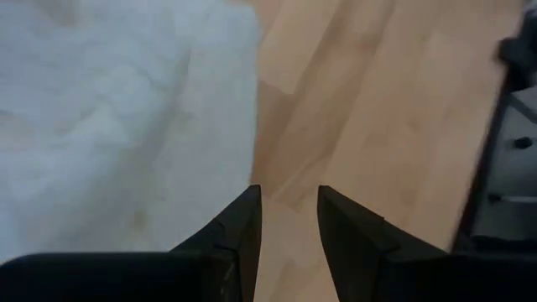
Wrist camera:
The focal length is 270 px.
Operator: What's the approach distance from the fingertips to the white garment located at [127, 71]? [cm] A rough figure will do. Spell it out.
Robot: Nine centimetres.
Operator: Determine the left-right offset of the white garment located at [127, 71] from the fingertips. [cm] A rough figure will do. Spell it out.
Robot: Left: eleven centimetres.
